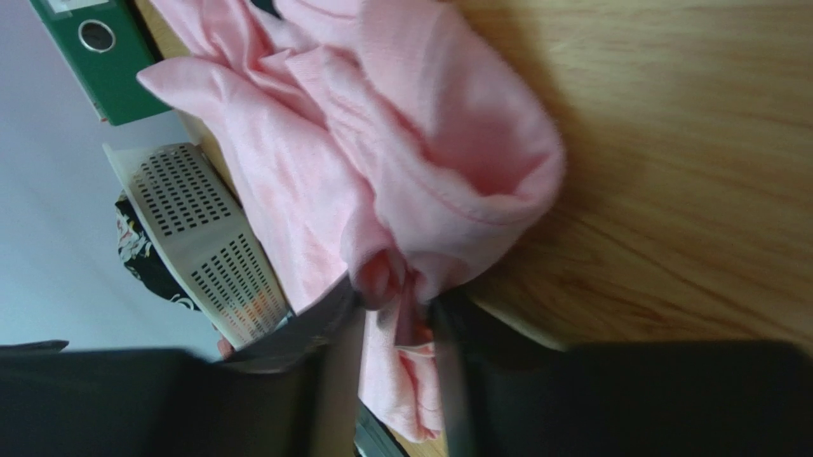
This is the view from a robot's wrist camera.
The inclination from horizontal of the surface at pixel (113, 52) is 78 degrees.
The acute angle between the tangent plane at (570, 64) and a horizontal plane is 0 degrees.
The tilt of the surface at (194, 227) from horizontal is 73 degrees.
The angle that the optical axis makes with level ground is 24 degrees.
